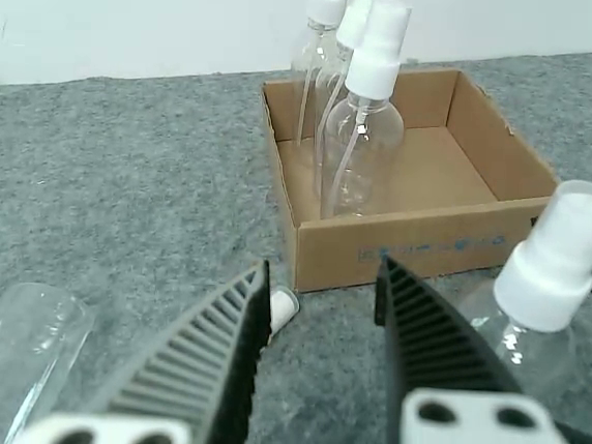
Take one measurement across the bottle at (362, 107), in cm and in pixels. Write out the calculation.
Physical size ≈ 3.2 cm
Opposite edges: (334, 106), (397, 110)
Apparent size = √((397 - 334)² + (110 - 106)²) = 63 px
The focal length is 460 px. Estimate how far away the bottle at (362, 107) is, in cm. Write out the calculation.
Depth = focal length × physical size / apparent size = 460 × 3.2 / 63 = 23.4 cm
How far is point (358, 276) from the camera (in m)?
0.266
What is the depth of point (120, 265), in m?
0.286
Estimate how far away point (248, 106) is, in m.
0.425
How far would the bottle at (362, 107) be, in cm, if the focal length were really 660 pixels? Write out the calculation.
Depth = focal length × physical size / apparent size = 660 × 3.2 / 63 = 33.5 cm
